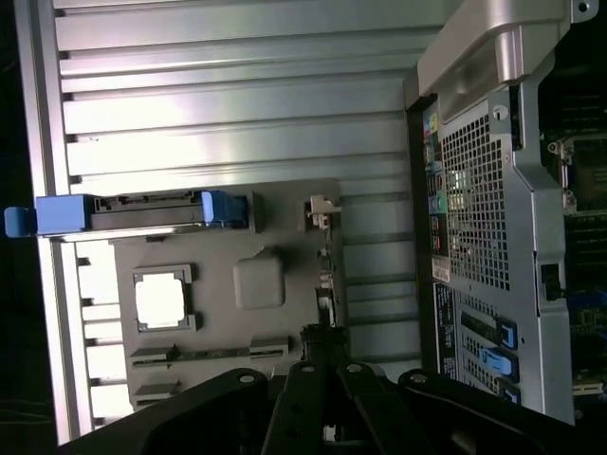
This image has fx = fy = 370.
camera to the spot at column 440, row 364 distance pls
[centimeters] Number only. 35.2
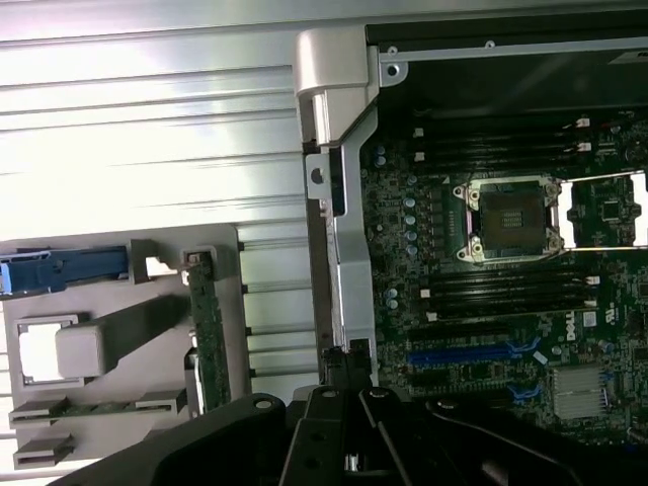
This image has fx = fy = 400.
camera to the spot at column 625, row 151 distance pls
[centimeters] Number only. 34.9
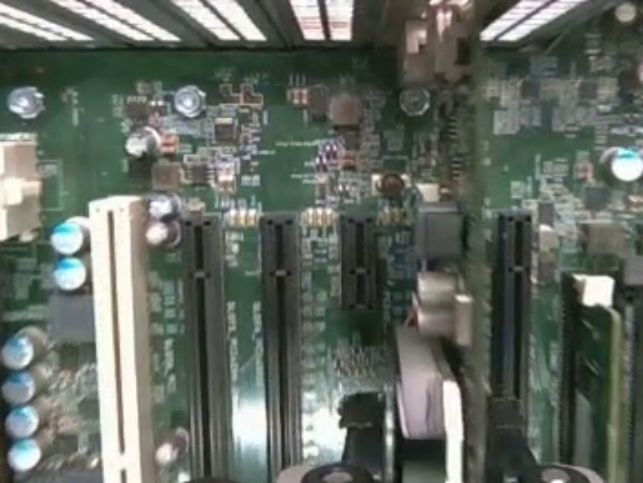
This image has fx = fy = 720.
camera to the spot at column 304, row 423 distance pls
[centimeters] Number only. 19.9
